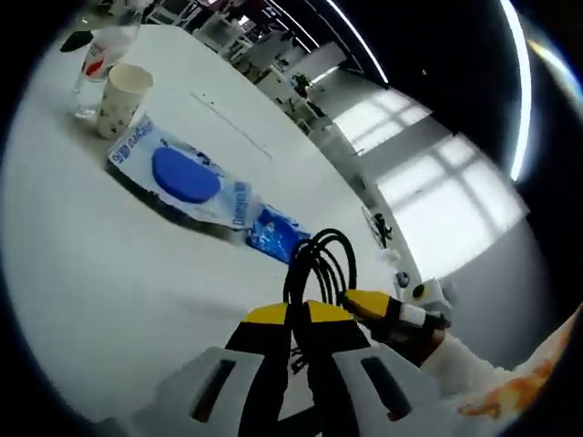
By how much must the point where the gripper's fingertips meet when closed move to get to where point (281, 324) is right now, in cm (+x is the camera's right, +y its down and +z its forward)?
(-0.6, 0.0, -4.3)

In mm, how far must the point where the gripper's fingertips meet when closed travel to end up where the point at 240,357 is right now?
72

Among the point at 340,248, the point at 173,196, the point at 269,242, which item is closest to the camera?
the point at 173,196

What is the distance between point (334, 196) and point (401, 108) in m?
3.60

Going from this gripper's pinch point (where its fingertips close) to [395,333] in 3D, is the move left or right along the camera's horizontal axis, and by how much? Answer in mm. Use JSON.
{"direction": "right", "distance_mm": 111}

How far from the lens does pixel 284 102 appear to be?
2913 mm

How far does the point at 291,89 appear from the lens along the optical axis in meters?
2.73

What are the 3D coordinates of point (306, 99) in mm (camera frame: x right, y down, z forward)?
(151, -2148, 3050)

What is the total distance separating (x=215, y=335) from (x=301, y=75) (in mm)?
3997

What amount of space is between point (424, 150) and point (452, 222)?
1277mm

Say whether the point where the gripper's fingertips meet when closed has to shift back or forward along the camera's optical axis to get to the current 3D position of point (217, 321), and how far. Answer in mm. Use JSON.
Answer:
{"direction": "forward", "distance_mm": 50}

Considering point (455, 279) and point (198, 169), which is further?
point (455, 279)

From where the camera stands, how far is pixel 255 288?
0.25m

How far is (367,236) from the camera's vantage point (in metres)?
1.05

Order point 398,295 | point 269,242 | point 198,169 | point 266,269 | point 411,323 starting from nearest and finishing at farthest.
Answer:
point 411,323
point 198,169
point 266,269
point 269,242
point 398,295

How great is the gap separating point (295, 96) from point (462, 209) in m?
3.11

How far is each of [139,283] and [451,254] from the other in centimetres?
253.8

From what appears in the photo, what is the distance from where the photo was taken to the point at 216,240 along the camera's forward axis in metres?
0.23

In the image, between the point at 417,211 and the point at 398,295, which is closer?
the point at 398,295

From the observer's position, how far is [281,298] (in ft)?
0.90

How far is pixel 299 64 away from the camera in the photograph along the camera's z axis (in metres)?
4.42

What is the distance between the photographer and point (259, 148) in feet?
1.55

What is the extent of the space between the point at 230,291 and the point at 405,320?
202 millimetres

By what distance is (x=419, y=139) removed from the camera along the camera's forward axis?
2.57 meters

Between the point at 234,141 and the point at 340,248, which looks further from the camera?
the point at 340,248

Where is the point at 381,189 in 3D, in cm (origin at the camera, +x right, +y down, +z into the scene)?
(125.7, -41.8, 271.4)

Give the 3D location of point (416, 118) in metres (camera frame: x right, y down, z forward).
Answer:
(2.206, -1.835, 2.744)
